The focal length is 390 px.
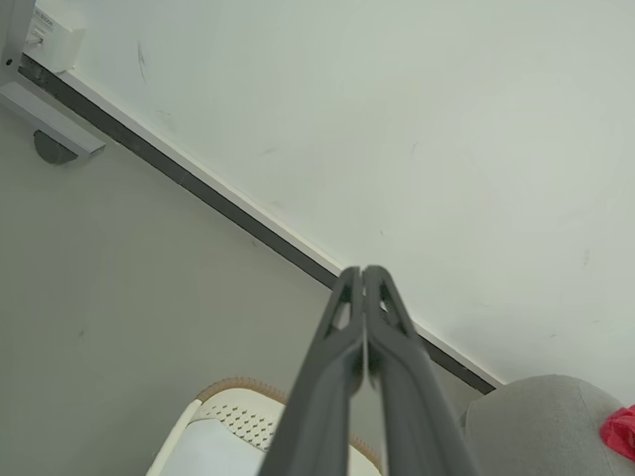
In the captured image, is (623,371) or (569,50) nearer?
(569,50)

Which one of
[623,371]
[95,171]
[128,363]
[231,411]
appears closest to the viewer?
[231,411]

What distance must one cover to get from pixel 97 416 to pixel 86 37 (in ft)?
2.06

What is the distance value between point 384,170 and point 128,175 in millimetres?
486

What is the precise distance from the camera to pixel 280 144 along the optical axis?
74.4 centimetres

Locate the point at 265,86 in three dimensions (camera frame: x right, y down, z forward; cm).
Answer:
(-8.8, -26.5, 69.0)

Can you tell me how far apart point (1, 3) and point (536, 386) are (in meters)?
1.00

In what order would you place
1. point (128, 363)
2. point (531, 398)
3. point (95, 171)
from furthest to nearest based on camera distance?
1. point (95, 171)
2. point (531, 398)
3. point (128, 363)

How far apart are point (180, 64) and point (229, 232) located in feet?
1.07

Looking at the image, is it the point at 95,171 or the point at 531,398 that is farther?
the point at 95,171

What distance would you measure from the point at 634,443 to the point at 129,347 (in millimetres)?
734

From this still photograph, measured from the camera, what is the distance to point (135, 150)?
2.615 ft

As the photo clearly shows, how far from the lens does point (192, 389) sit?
569 mm

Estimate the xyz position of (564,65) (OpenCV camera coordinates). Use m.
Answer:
(0.387, -0.273, 0.569)

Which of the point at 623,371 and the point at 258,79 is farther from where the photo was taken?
the point at 623,371

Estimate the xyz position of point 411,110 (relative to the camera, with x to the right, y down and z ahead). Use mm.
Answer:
(162, -221, 659)

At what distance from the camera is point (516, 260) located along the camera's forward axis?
2.528ft

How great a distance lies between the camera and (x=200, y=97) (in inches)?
28.54

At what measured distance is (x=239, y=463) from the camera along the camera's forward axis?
48.4 centimetres

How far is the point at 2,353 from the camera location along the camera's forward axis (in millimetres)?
470

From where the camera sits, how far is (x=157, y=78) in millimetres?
723

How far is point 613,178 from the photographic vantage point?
641mm

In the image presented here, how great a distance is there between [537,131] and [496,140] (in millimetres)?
67
